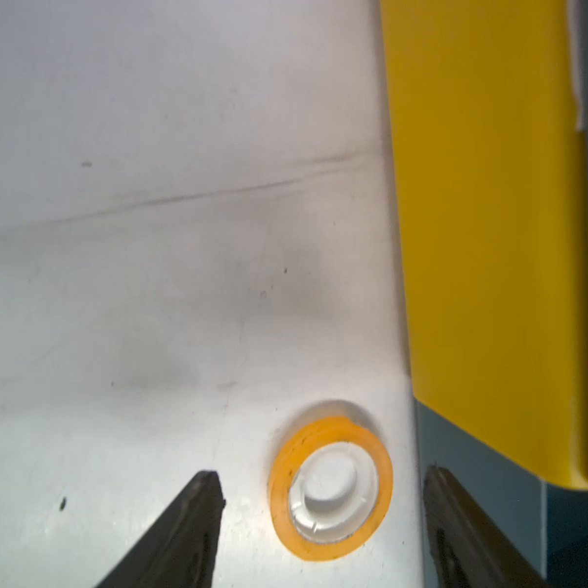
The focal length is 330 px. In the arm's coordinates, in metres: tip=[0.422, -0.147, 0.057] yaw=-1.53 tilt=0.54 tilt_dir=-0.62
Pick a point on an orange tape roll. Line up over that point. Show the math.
Orange tape roll: pixel (331, 470)
Going straight down, the gripper lands at: (275, 424)
Offset right in the image ≈ 0.024 m
Offset up in the image ≈ -0.023 m
Image right, in the arm's axes = (cos(yaw), sin(yaw)) = (cos(-1.53), sin(-1.53)) = (0.041, -0.999)
Image up, in the arm's axes = (-sin(yaw), cos(yaw)) = (0.999, 0.041)
Move = offset right × image right + offset up × image up = 0.024 × (0.041, -0.999) + (-0.023) × (0.999, 0.041) = (-0.022, -0.025) m
Target = tip + move = (0.422, -0.147) + (-0.022, -0.025) = (0.400, -0.172) m
Distance to move = √((-0.022)² + (-0.025)²) = 0.033 m
Already lined up (within 0.02 m)? 0.033 ≥ 0.02, so no
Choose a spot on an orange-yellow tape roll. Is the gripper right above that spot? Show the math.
Orange-yellow tape roll: pixel (334, 429)
Going straight down, the gripper lands at: (275, 424)
Offset right in the image ≈ 0.024 m
Offset up in the image ≈ -0.004 m
Image right, in the arm's axes = (cos(yaw), sin(yaw)) = (cos(-1.53), sin(-1.53)) = (0.041, -0.999)
Image up, in the arm's axes = (-sin(yaw), cos(yaw)) = (0.999, 0.041)
Move = offset right × image right + offset up × image up = 0.024 × (0.041, -0.999) + (-0.004) × (0.999, 0.041) = (-0.003, -0.024) m
Target = tip + move = (0.422, -0.147) + (-0.003, -0.024) = (0.419, -0.171) m
Distance to move = √((-0.003)² + (-0.024)²) = 0.024 m
Lined up (within 0.02 m)? 0.024 ≥ 0.02, so no
